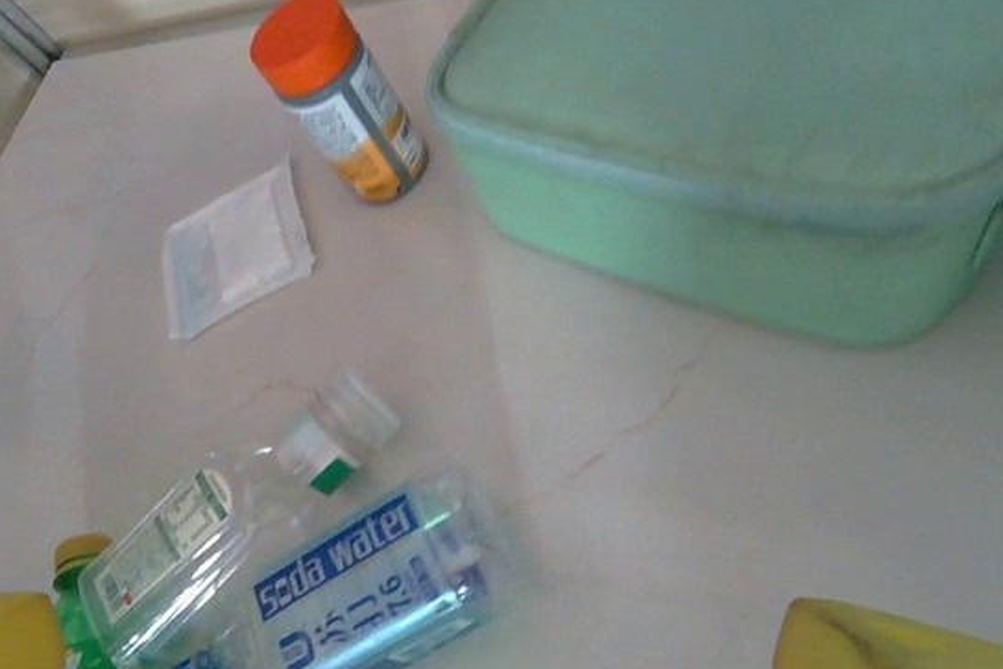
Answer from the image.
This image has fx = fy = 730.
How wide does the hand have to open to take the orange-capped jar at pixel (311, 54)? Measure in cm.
Roughly 4.7 centimeters.
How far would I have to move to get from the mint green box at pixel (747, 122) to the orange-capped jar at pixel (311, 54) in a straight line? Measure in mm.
It's about 196 millimeters.
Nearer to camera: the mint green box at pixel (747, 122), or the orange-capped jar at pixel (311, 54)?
Should be the mint green box.
